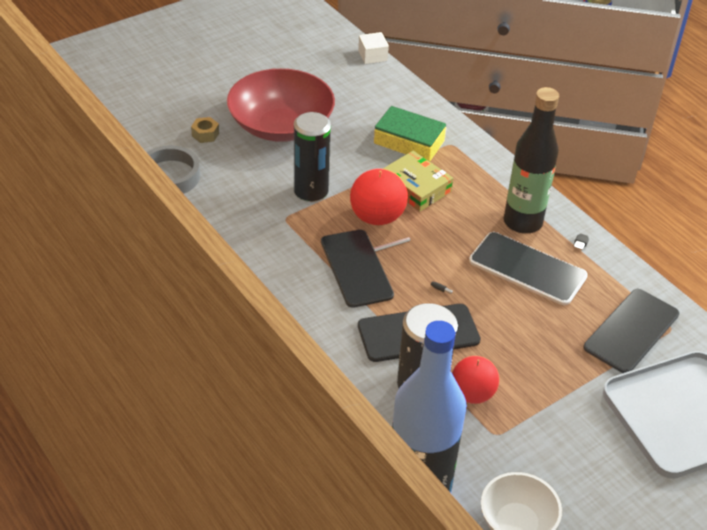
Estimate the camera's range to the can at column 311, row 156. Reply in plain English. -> The camera is 1.6 metres from the can at column 311, row 156.
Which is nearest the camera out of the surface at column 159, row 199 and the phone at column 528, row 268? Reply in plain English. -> The surface at column 159, row 199 is the nearer one.
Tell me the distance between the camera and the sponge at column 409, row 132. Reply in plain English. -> Depth: 1.8 metres.
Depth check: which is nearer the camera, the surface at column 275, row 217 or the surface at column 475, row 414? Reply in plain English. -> The surface at column 475, row 414 is closest.
